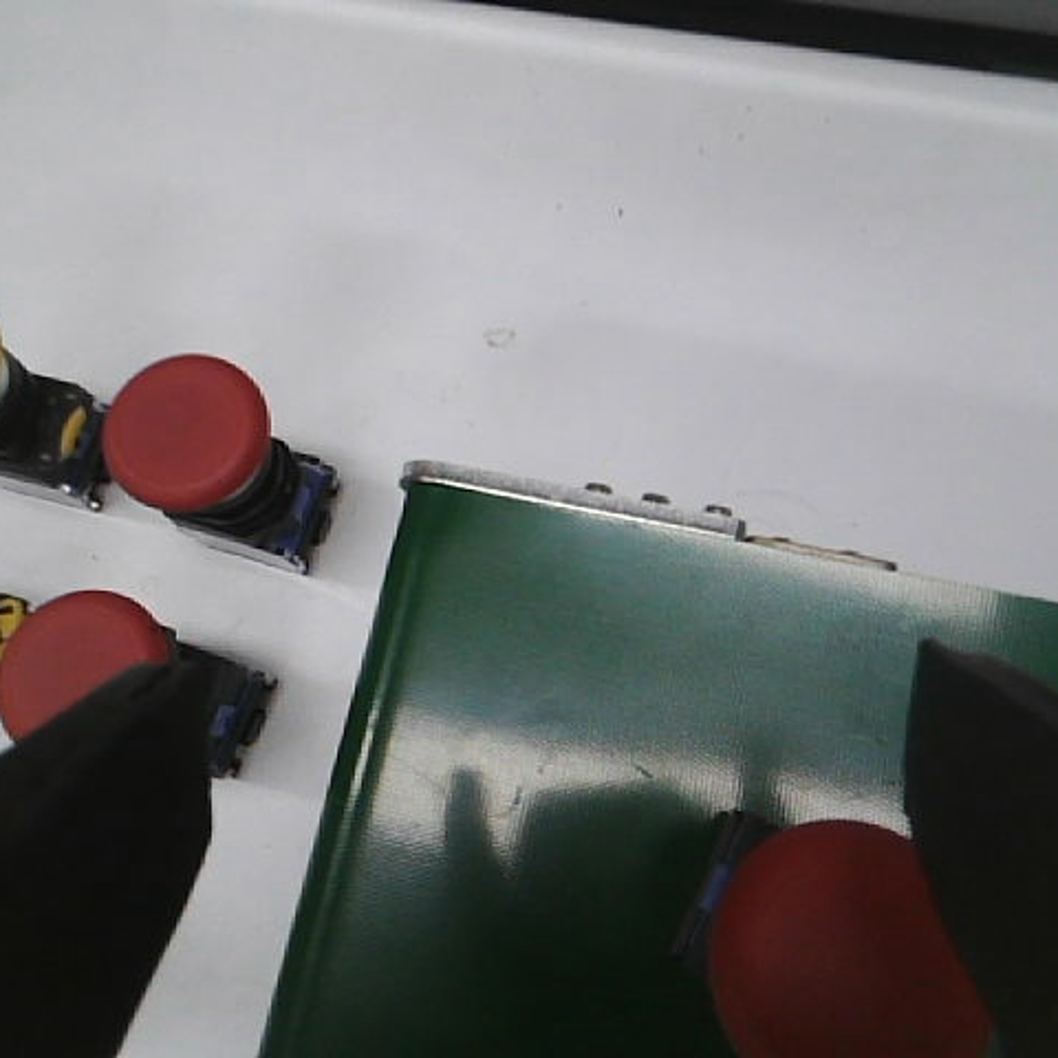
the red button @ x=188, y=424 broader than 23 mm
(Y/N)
Y
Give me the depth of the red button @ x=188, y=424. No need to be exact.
approximately 0.25 m
